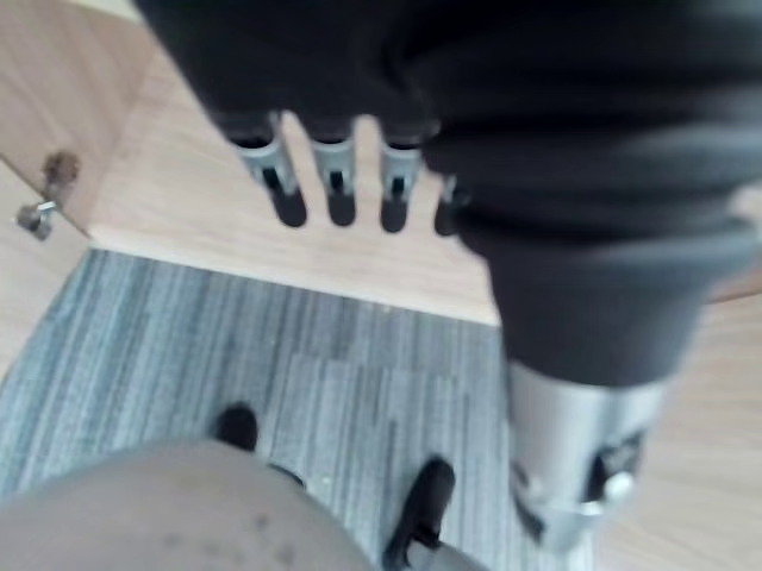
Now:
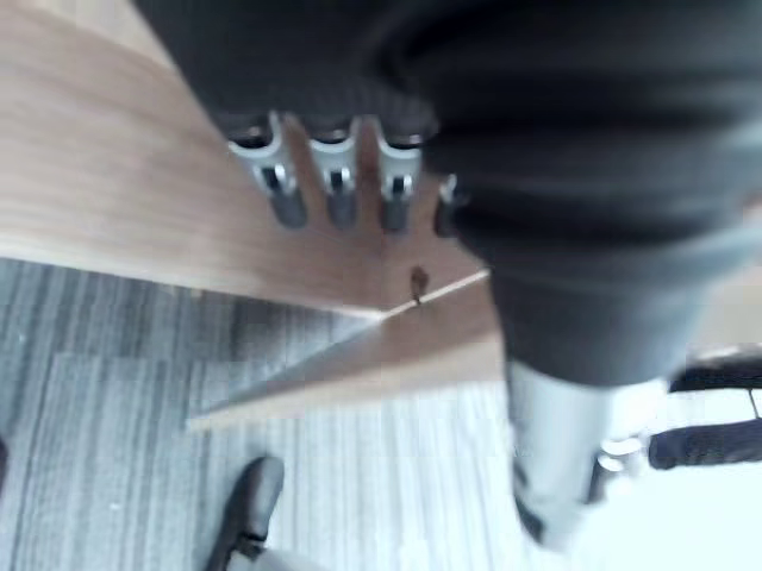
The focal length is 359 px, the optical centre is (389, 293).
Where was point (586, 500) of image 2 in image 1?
on the gripper
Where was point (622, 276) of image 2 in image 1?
on the gripper
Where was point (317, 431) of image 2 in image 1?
[484, 445]
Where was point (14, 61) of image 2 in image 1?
hidden
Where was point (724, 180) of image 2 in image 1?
on the gripper
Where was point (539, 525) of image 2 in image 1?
on the gripper
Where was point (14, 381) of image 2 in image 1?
[268, 374]
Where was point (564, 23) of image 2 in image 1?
on the gripper
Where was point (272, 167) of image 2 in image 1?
on the gripper
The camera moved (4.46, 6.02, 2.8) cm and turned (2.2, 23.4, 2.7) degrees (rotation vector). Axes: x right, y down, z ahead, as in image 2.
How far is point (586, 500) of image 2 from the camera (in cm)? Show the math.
Same point in image 1: it moves with the camera, so can't triangulate
Estimated depth ≈ 11.0 cm
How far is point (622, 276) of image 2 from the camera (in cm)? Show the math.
Same point in image 1: it moves with the camera, so can't triangulate
Estimated depth ≈ 5.5 cm
